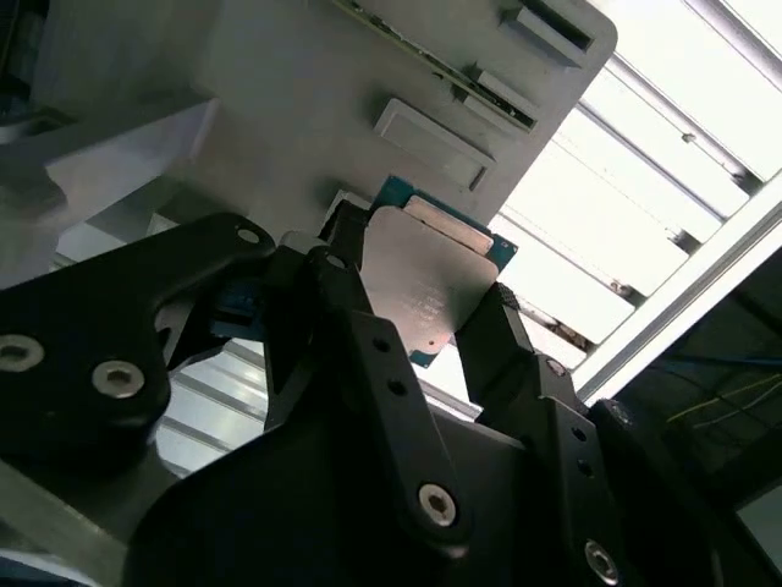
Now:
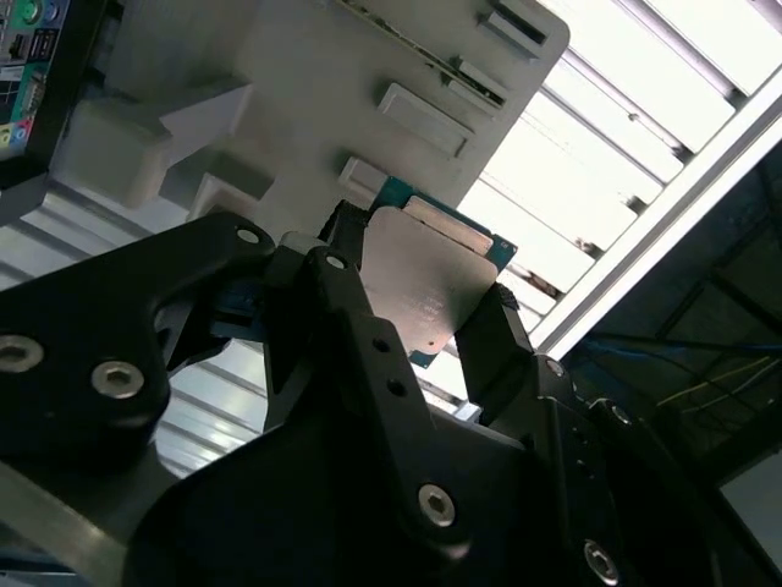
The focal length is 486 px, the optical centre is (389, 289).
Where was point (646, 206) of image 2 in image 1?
[700, 244]
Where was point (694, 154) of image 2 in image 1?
[762, 183]
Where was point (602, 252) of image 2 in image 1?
[644, 298]
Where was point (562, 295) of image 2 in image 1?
[594, 346]
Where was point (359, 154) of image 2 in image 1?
[351, 185]
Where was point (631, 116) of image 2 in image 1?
[685, 137]
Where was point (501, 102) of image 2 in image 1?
[530, 123]
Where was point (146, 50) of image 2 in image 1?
[80, 57]
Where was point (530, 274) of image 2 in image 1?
[556, 322]
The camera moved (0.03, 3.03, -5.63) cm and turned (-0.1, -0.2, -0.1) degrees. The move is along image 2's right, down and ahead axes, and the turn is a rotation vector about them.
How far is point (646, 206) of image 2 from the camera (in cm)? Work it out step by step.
Match in image 1: (700, 244)
Lens distortion: small
With the camera's turn undone = (700, 244) rotated by (0.1, 0.2, 0.1) degrees = (703, 244)
Parallax in x = 703 - 646 = 57 px
Pixels from centre = 703 - 389 = 314 px
Depth = (focal length * move right - pixels from centre * move ahead) / parallax = (486 * 0.03 - 314 * (-5.63)) / 57 = (14.58 - (-1767.82)) / 57 = 1782.4 / 57 = 31.3 cm
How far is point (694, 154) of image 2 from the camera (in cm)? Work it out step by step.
Match in image 1: (762, 183)
Lens distortion: small
With the camera's turn undone = (762, 183) rotated by (0.1, 0.2, 0.1) degrees = (765, 182)
Parallax in x = 765 - 694 = 71 px
Pixels from centre = 765 - 389 = 376 px
Depth = (focal length * move right - pixels from centre * move ahead) / parallax = (486 * 0.03 - 376 * (-5.63)) / 71 = (14.58 - (-2116.88)) / 71 = 2131.46 / 71 = 30.0 cm
